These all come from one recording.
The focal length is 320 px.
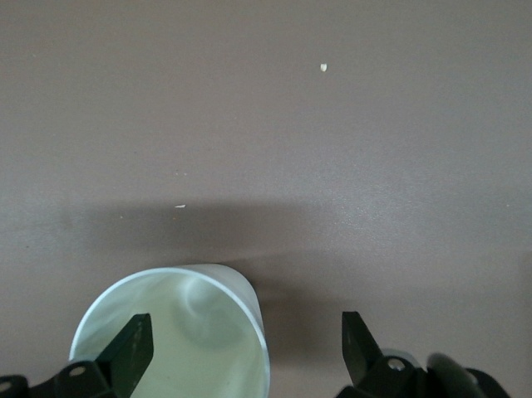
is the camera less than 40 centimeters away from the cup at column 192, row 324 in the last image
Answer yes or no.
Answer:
Yes
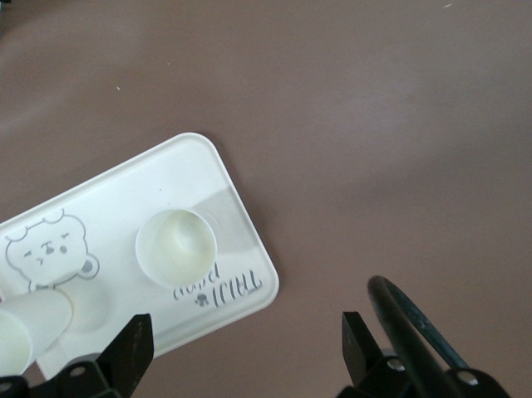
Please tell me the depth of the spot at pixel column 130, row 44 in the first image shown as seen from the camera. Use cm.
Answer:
The spot at pixel column 130, row 44 in the first image shown is at a depth of 20.8 centimeters.
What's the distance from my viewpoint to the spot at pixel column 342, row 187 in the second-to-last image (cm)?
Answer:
From the lens, the spot at pixel column 342, row 187 in the second-to-last image is about 19.7 centimeters away.
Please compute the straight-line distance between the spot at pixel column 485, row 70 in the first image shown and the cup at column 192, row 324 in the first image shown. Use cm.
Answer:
The direct distance between the spot at pixel column 485, row 70 in the first image shown and the cup at column 192, row 324 in the first image shown works out to 23.9 centimeters.
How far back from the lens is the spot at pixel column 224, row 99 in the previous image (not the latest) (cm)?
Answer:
The depth at the spot at pixel column 224, row 99 in the previous image (not the latest) is 20.3 centimeters.
